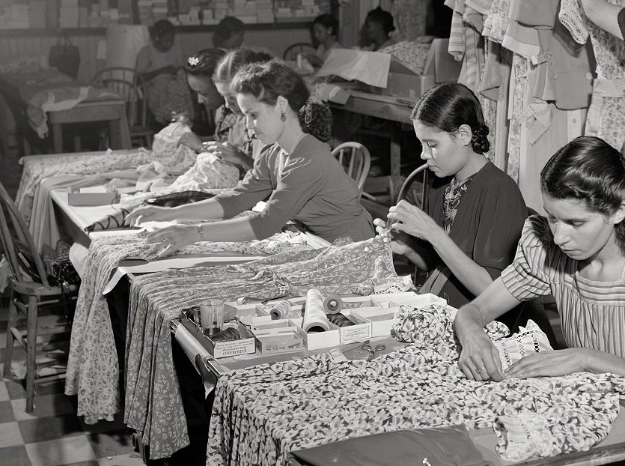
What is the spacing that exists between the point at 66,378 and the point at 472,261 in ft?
6.60

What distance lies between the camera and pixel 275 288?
2.72 meters

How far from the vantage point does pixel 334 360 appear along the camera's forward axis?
6.89 ft

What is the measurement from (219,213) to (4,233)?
103 centimetres

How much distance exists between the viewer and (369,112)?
6.88 metres

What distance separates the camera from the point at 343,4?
10461 mm

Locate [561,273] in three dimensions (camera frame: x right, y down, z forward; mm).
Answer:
(631, 101, 2174)

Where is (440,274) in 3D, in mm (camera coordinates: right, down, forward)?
(429, 139, 2883)

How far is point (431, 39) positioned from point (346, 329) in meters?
5.19

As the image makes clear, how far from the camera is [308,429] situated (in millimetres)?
1739

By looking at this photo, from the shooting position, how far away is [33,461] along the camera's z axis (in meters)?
3.44

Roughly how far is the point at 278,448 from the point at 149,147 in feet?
23.2

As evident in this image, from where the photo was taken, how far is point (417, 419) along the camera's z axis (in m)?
1.75

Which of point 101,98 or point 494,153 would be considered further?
point 101,98

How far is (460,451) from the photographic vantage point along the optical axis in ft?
5.14

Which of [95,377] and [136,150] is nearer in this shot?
[95,377]

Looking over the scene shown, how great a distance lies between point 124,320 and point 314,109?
1184mm

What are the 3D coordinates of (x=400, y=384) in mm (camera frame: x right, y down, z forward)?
(197, 337, 1920)

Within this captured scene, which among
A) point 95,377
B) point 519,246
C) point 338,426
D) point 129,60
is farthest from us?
point 129,60

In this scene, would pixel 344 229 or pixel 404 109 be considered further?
pixel 404 109

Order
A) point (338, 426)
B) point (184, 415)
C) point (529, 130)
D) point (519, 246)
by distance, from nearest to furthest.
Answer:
point (338, 426) → point (519, 246) → point (184, 415) → point (529, 130)

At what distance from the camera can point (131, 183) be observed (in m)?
4.60

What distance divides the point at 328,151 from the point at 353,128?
414 cm
